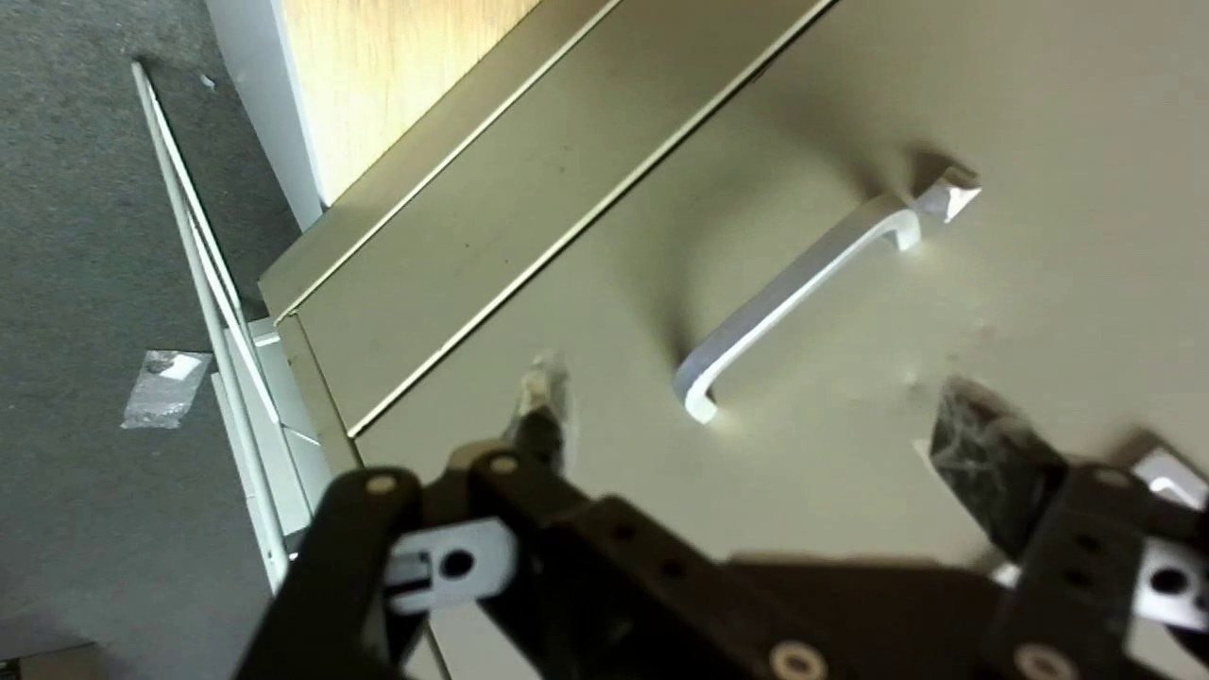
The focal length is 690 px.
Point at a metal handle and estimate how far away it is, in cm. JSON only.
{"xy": [883, 218], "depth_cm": 19.4}
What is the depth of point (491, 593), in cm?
11.6
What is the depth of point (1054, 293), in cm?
19.5
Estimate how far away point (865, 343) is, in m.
0.21
